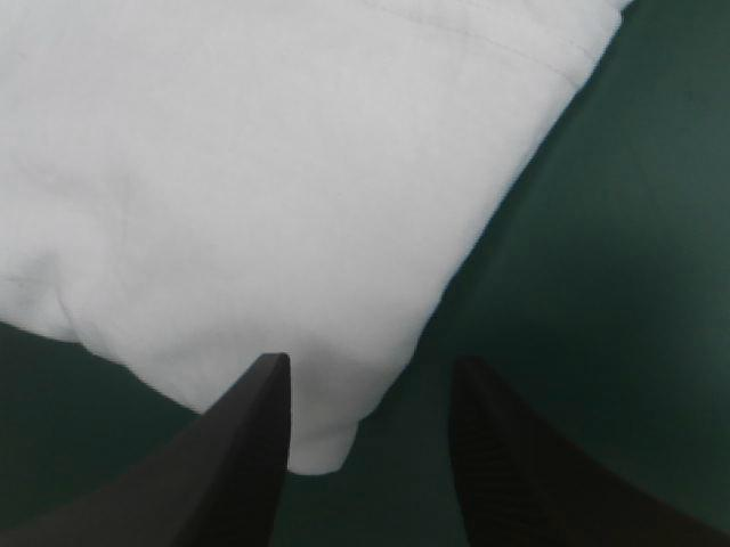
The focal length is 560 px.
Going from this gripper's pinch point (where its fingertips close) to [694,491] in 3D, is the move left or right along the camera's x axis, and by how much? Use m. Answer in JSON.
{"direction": "right", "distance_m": 0.070}

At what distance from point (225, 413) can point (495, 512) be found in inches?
1.78

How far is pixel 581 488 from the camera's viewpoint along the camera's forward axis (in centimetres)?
7.3

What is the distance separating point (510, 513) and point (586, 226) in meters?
0.077

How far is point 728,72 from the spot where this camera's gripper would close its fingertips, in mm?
105

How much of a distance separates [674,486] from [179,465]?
107mm

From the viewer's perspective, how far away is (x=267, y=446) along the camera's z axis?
99 mm

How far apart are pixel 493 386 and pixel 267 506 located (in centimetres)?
4.6

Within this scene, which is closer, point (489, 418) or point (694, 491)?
point (489, 418)

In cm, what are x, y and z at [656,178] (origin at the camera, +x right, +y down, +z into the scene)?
(6.6, -1.6, 12.8)

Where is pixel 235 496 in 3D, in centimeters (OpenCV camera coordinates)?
(-1.8, 3.5, 7.9)

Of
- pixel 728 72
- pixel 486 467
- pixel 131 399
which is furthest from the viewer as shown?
pixel 131 399

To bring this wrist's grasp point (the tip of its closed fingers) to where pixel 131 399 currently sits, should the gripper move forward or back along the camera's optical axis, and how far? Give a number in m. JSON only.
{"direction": "forward", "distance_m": 0.062}

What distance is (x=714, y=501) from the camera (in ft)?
0.399

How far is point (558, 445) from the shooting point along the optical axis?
84 millimetres

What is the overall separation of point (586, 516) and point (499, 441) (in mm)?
22

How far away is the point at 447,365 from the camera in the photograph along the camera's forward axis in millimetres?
146

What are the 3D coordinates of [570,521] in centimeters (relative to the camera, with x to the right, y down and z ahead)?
(2.3, 3.1, 6.4)

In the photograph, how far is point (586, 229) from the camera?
13.4 centimetres

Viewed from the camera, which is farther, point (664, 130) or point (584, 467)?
point (664, 130)

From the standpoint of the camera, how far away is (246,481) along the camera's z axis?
0.086 metres

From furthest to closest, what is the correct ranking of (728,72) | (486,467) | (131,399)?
(131,399)
(728,72)
(486,467)

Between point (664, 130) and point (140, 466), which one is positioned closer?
point (140, 466)

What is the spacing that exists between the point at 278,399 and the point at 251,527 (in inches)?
0.92

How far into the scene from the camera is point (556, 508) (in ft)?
0.221

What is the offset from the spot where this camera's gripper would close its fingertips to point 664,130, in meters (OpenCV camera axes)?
(0.066, -0.058, 0.006)

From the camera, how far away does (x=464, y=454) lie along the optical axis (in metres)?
0.106
